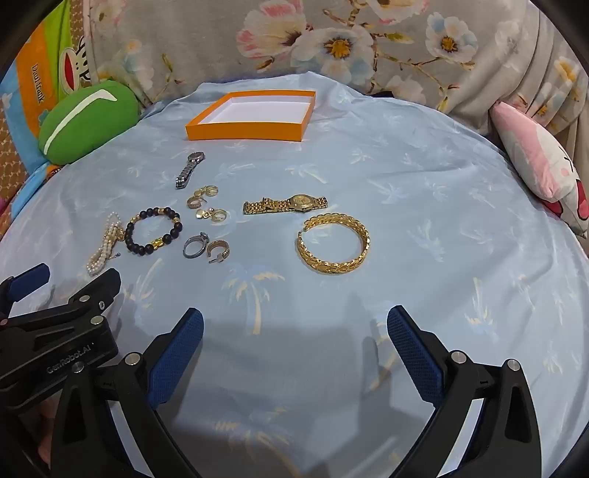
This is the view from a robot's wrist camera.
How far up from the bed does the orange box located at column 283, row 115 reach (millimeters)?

40 millimetres

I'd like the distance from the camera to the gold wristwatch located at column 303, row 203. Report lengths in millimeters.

205 millimetres

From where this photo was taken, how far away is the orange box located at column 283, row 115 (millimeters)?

406 millimetres

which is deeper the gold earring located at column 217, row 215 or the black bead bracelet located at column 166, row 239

the gold earring

